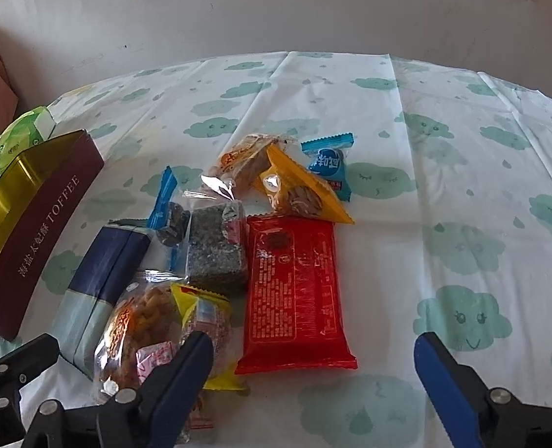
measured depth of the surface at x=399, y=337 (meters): 0.150
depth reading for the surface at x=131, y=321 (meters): 0.147
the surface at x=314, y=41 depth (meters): 1.011
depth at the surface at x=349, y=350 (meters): 0.143
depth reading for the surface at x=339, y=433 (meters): 0.121
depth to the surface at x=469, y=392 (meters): 0.060
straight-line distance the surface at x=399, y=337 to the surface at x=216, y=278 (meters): 0.110
